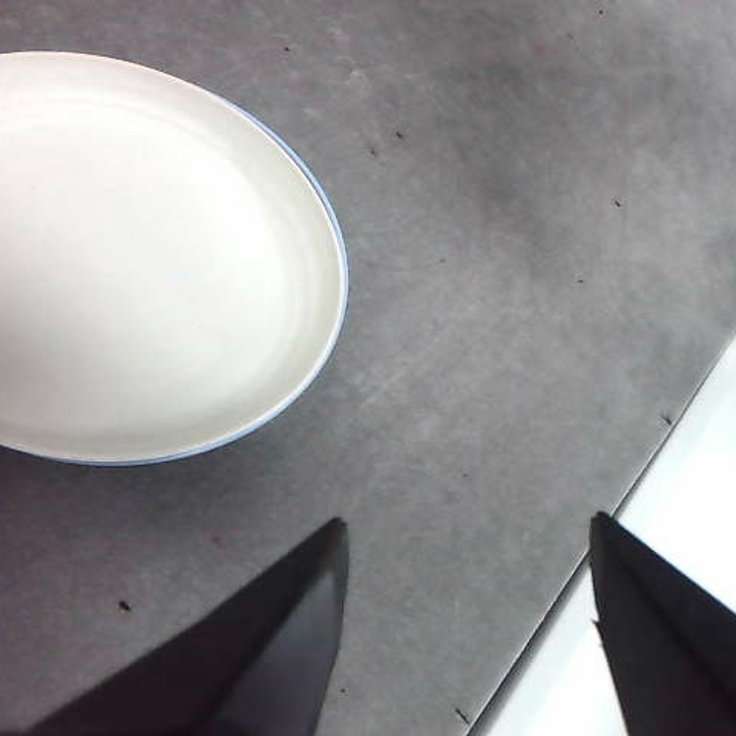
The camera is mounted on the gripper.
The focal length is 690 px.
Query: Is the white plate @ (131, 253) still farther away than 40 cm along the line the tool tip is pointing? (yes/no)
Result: no
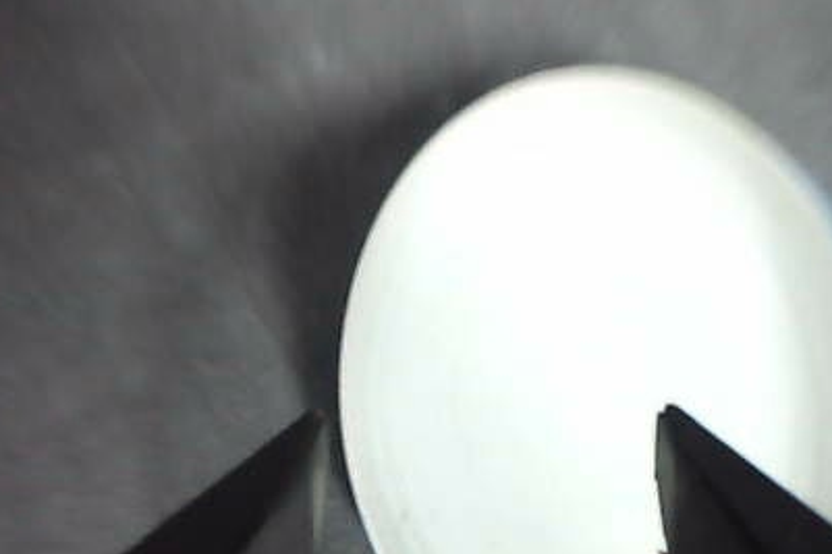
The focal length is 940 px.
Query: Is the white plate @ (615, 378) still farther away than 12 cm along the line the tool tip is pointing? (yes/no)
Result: yes
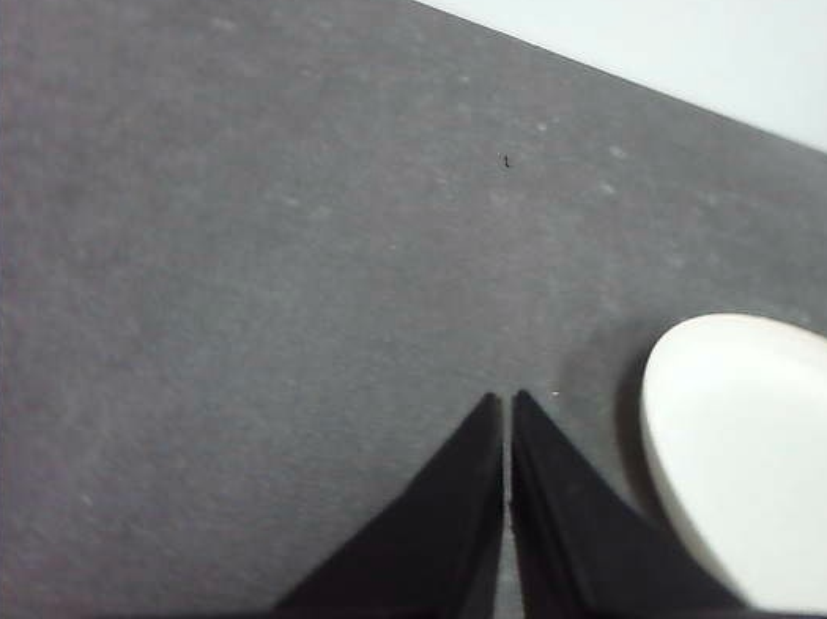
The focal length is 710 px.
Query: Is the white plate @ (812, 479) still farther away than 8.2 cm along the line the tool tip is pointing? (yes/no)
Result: yes
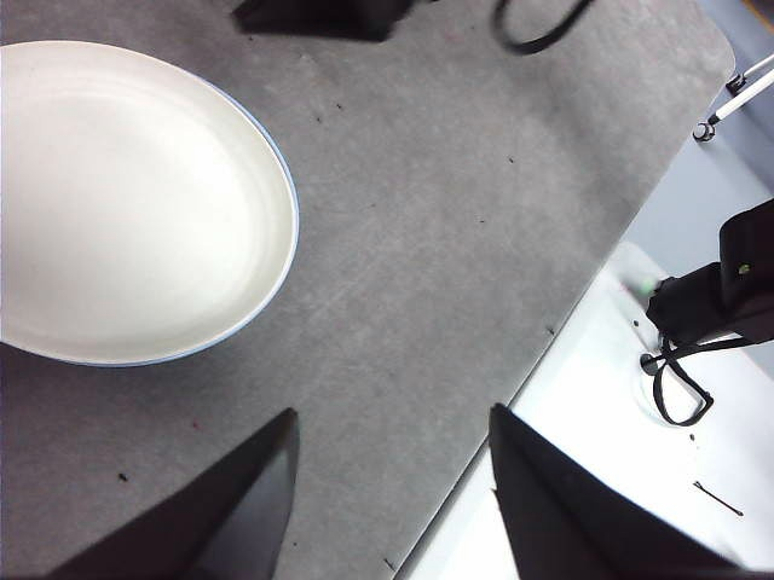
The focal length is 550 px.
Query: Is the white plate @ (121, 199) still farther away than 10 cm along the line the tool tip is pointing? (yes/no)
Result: yes
